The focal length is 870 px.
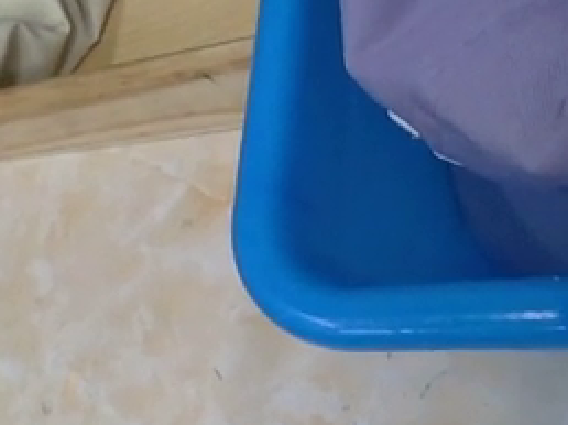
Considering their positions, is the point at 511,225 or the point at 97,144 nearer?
the point at 511,225

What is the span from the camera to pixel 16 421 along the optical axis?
442 millimetres

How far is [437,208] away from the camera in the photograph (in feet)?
1.16

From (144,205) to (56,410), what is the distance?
4.62 inches

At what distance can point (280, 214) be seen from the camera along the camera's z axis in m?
0.27

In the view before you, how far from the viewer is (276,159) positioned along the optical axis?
10.76 inches

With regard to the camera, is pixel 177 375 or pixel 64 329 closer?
pixel 177 375

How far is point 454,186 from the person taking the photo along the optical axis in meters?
0.36

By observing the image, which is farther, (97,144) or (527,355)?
(97,144)

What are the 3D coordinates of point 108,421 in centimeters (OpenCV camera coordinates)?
(-8.7, 10.4, 41.6)

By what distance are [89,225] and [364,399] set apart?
191mm

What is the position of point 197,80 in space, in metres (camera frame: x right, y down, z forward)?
(-0.040, -0.059, 0.403)

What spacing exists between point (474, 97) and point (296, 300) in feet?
0.24

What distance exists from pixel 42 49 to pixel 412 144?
23.3 centimetres

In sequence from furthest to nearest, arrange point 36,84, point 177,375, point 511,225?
point 36,84
point 177,375
point 511,225

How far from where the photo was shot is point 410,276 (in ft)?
1.05

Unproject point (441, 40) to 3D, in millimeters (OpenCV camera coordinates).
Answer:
(41, -44, 243)

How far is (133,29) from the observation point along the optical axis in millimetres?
498

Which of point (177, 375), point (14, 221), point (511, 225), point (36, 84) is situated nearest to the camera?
point (511, 225)

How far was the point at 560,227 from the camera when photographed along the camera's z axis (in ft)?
0.98

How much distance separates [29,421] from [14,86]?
17.8cm

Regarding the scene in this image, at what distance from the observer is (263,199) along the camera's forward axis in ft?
0.88

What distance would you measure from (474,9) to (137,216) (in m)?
0.25
